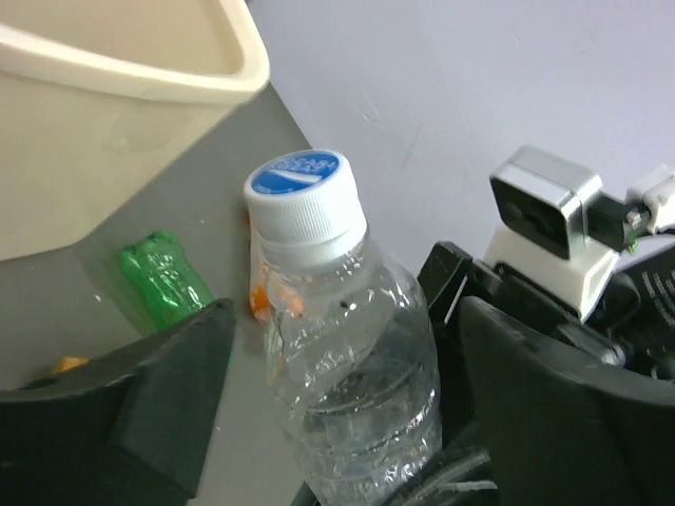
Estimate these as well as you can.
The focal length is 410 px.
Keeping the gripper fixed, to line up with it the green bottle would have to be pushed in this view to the right.
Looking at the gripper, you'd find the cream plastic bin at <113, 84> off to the left in this shot.
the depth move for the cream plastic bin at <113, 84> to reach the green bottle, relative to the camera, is farther
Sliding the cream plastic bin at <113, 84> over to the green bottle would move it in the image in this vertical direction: down.
